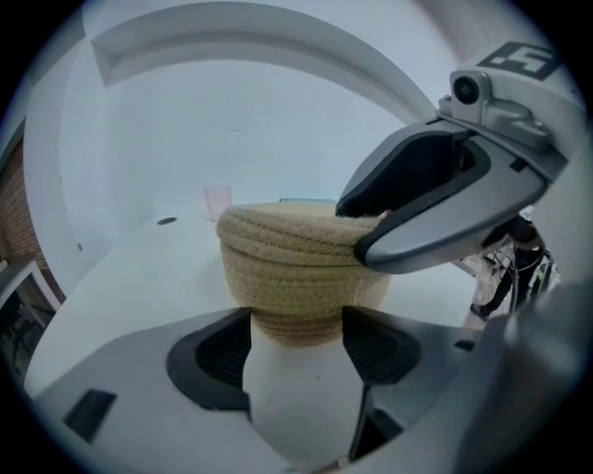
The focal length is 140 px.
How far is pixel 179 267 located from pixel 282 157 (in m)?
0.477

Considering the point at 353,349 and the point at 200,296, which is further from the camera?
the point at 200,296

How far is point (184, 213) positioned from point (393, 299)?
0.636m

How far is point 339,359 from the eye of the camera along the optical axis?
0.317ft

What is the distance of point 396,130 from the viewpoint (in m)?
0.592

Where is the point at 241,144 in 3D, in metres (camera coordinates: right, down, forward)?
(-0.196, -0.317, 0.413)

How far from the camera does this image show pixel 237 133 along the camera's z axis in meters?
0.391

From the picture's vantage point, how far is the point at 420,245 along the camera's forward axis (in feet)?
0.140

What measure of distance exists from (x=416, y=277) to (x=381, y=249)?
0.790 feet

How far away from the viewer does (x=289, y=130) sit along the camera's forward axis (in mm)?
445

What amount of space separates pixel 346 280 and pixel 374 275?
0.94 inches

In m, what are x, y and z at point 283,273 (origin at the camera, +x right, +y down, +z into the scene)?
(-0.008, 0.019, 0.070)

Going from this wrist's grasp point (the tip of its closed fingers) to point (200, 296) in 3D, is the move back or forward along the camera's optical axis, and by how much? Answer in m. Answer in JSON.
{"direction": "forward", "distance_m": 0.033}

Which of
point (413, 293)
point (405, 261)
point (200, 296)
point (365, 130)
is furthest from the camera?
point (365, 130)

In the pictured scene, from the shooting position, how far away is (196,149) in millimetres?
362

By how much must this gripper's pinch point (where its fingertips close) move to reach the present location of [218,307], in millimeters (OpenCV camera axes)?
(-98, 27, 25)

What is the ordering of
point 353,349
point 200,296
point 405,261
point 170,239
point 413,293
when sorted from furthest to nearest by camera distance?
point 170,239 > point 413,293 > point 200,296 > point 353,349 > point 405,261

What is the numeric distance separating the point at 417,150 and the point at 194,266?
29.3cm

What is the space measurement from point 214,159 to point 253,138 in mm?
153

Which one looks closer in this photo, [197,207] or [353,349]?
[353,349]

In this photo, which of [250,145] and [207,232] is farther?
[250,145]

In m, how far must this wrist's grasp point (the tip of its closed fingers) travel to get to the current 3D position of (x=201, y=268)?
0.176

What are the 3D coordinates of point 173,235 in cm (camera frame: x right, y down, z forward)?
(-30.2, -0.2, 27.4)

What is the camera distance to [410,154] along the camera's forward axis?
68 mm

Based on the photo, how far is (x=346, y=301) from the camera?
86mm

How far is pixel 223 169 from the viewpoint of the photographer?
0.428m

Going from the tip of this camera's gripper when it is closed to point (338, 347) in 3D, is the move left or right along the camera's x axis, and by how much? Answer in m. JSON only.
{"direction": "right", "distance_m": 0.030}
